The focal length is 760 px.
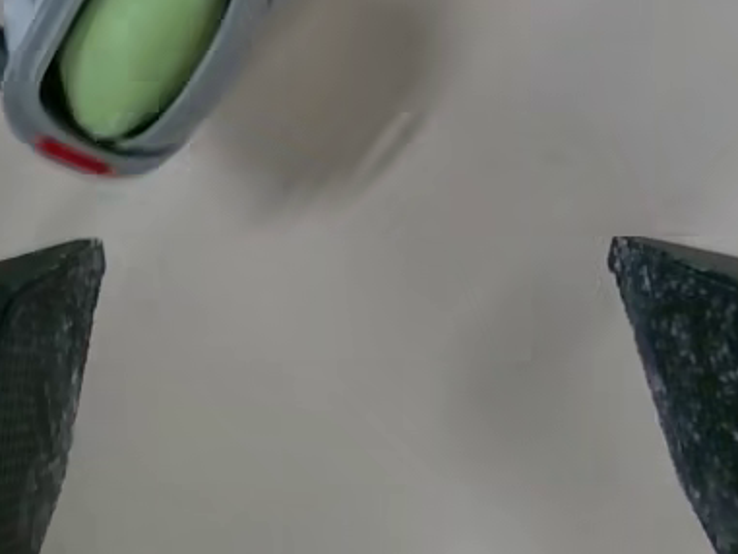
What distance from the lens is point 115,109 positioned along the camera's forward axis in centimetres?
16.1

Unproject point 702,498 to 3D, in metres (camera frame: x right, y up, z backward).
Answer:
(0.036, -0.024, -0.088)

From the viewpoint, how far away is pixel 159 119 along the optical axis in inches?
6.54

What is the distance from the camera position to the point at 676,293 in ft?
0.30

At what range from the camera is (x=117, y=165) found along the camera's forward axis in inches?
6.76

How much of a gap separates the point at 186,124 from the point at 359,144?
0.07m

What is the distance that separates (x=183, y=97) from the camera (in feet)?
0.54

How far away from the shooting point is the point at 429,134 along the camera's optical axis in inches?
8.22

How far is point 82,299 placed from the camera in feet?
0.30

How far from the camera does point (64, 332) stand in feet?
0.28

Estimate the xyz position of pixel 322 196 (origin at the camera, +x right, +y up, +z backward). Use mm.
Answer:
(-14, 24, -228)

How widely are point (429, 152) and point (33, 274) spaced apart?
144 millimetres

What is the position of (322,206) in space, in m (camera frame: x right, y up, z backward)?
(-0.014, 0.021, -0.228)

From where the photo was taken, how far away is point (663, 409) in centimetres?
9.6
